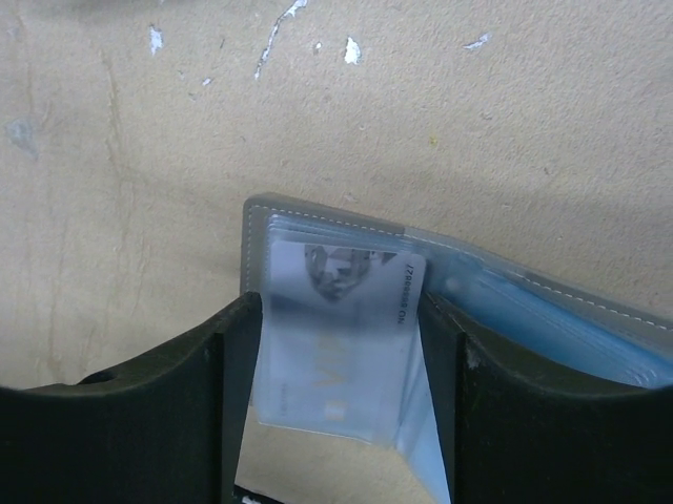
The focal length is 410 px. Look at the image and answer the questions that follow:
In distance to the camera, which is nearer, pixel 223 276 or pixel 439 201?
pixel 439 201

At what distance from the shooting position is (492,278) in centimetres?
13.0

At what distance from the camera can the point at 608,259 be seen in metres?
0.129

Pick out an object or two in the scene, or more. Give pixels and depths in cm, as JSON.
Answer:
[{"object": "grey card holder", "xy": [256, 242], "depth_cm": 16.2}, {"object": "pale credit card", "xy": [337, 358], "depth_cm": 16.1}]

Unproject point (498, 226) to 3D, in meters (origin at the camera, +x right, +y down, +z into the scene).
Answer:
(0.051, -0.010, 0.135)

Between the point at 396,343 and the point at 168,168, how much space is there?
0.112 m

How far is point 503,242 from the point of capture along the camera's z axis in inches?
5.37

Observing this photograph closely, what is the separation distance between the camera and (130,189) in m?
0.172

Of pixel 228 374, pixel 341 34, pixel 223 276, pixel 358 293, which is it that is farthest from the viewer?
pixel 223 276

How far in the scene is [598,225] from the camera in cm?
12.6

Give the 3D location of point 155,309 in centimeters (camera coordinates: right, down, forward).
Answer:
(-9.0, 2.5, 19.7)

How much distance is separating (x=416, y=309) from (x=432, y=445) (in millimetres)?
58

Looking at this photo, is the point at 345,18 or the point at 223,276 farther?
the point at 223,276

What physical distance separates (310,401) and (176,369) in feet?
0.336

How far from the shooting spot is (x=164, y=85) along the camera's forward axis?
5.84 inches

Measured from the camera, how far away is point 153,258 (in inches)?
7.24

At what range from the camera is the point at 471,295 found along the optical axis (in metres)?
0.135

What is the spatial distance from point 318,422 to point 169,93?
14.4 cm
